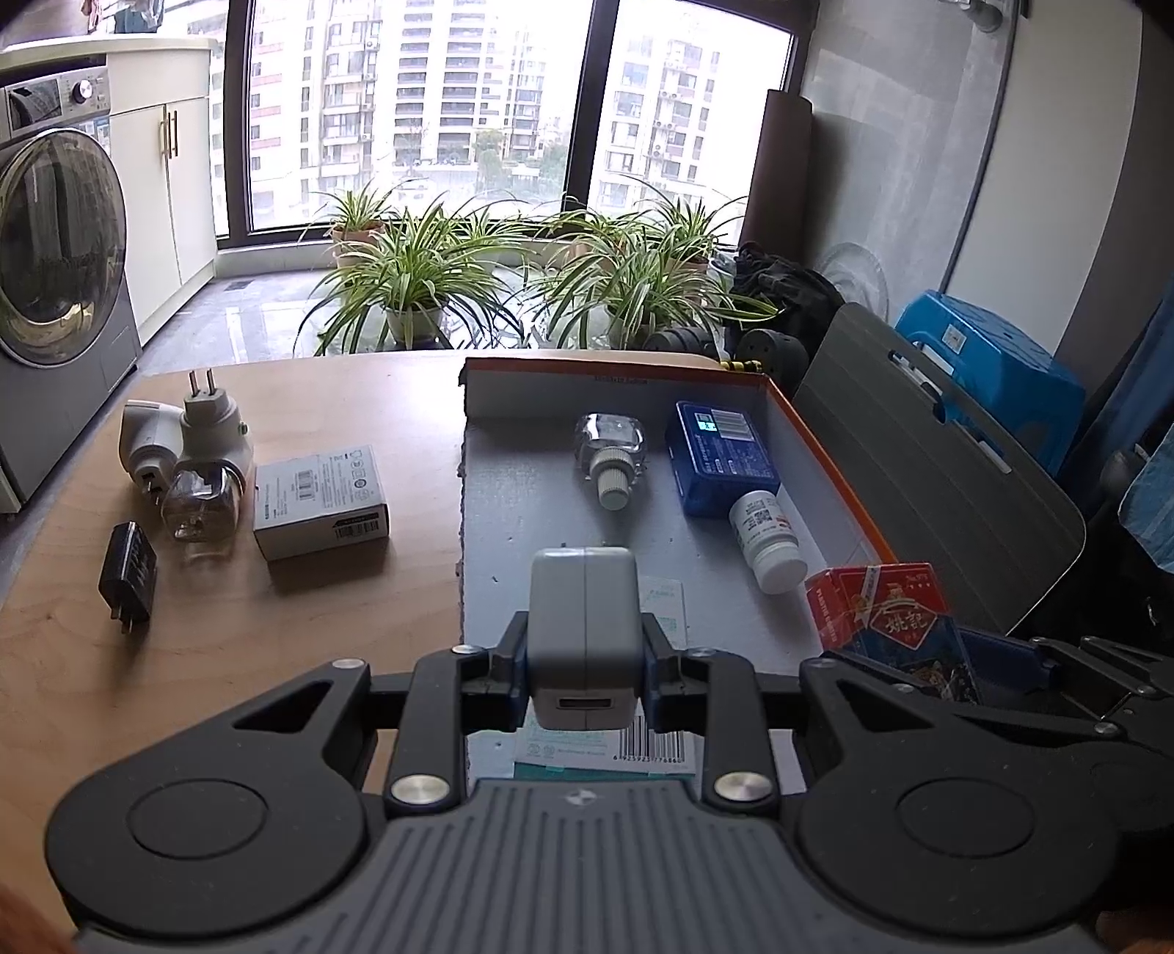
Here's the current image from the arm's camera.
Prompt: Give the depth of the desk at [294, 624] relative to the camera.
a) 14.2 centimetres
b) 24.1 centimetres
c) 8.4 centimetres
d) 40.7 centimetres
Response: b)

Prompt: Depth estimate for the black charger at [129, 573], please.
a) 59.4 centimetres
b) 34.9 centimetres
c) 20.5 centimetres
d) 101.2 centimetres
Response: c)

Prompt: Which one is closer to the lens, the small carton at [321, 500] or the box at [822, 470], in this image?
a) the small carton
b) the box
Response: a)

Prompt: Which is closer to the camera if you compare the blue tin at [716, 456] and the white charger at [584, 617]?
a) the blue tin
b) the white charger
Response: b)

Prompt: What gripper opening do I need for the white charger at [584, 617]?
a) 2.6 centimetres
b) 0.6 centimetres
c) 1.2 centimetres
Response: a)

